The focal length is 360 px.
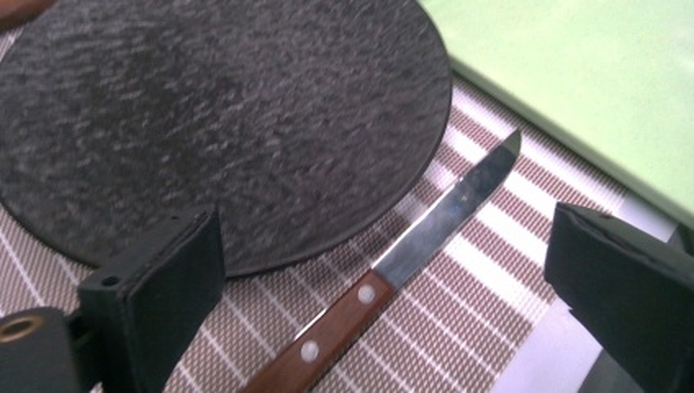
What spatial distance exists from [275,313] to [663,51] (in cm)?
25.6

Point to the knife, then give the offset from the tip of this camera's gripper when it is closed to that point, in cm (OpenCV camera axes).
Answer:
[385, 284], offset (0.5, 2.7, 2.7)

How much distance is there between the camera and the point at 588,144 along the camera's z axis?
166 millimetres

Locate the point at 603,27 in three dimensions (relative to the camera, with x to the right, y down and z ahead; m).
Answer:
(0.154, -0.103, 0.213)

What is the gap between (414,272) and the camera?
0.15m

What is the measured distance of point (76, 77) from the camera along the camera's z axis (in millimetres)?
170

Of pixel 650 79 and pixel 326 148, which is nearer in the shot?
pixel 326 148

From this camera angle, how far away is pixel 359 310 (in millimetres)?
133

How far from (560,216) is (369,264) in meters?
0.08

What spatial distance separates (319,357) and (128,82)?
6.21 inches

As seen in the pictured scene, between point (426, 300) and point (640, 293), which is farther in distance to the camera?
point (426, 300)

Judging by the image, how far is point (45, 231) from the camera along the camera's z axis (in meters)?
0.13

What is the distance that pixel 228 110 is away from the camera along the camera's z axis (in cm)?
17.1

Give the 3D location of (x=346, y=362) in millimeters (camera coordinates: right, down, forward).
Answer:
(-1, 61, 130)

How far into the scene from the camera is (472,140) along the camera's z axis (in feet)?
0.58

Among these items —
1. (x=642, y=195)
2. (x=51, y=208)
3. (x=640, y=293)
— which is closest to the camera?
(x=640, y=293)

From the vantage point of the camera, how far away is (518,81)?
0.19 m

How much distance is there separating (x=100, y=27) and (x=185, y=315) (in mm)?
187
